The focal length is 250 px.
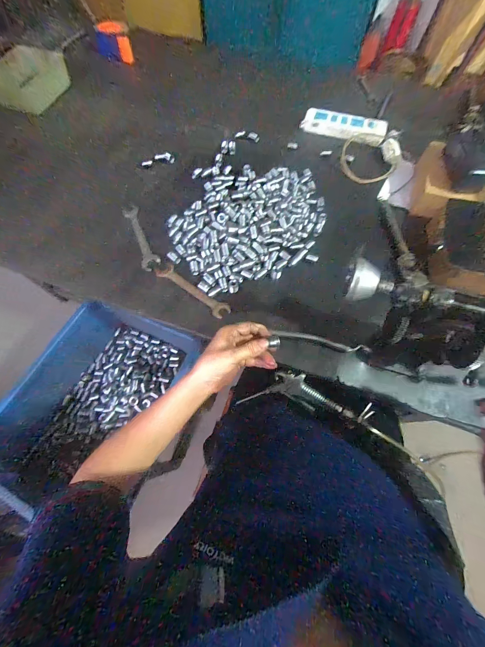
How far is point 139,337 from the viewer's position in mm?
685

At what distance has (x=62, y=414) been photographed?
0.617 meters

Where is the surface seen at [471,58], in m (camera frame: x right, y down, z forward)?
(1.188, -1.373, 1.318)

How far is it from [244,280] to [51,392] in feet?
1.697

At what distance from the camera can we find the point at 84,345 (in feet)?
2.077

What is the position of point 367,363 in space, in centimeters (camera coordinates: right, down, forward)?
(22.1, 7.1, 44.8)

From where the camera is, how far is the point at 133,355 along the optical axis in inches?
25.92

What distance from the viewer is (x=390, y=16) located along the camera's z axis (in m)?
1.556

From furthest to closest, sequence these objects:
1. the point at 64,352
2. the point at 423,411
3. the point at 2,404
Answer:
the point at 64,352 → the point at 2,404 → the point at 423,411

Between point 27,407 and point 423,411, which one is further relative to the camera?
point 27,407

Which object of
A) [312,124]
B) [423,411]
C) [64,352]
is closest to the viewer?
[423,411]

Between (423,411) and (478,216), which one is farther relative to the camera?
(478,216)

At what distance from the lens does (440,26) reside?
4.565ft

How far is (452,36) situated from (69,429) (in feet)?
7.990

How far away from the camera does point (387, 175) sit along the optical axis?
61.1 centimetres

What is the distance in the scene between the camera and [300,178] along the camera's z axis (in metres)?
0.608

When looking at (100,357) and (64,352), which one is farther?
(100,357)

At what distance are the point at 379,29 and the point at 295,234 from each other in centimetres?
215.8

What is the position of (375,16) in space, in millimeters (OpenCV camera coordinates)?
(837, -1925, 1593)

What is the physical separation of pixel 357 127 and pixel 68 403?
1.005 meters

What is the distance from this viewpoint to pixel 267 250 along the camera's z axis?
51.6 cm

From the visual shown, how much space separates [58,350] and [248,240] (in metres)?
0.491

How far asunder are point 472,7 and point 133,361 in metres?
2.235
